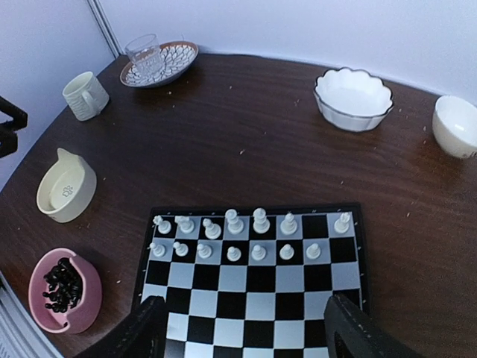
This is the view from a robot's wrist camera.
<question>I need to line up with the black-and-white chequered board at (247, 309). How far sideways?</question>
<answer>Right 0.4 cm.</answer>
<question>I need to line up with the white pawn at (341, 224). How far sideways?</question>
<answer>Right 11.1 cm.</answer>
<question>I need to line up with the cream bowl at (353, 100). How far sideways?</question>
<answer>Right 19.9 cm.</answer>
<question>I need to line up with the pink bowl at (80, 317). How far sideways?</question>
<answer>Left 20.8 cm.</answer>
<question>Estimate how much forward motion is left before the fingertips come level with the black-and-white chequered board at (247, 309).</question>
<answer>10.9 cm.</answer>
<question>For the tool to point directly at the pink bowl at (80, 317), does it move up or down in the camera picture?</question>
<answer>Down.</answer>
<question>How far ahead of the fingertips is the pink bowl at (80, 317), measured along the gripper's pointing direction?</question>
<answer>8.7 cm.</answer>
